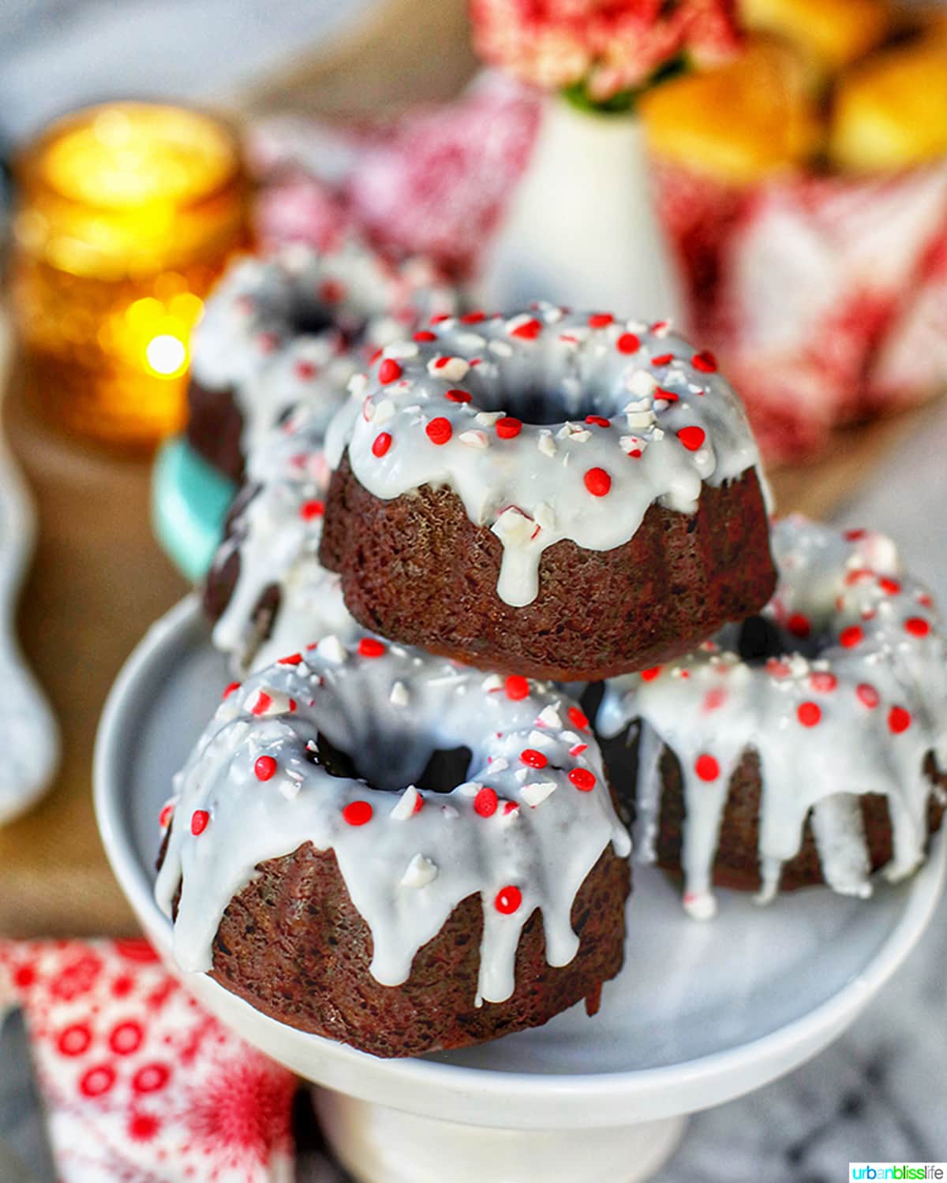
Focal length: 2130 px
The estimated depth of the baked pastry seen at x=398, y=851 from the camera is 42.0 cm.
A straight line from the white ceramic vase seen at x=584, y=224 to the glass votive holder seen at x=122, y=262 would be 13.6 cm long.
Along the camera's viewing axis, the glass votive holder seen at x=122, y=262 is 62.8 cm out.
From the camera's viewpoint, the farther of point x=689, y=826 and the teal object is the teal object.
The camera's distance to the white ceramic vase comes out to 62.3 cm.
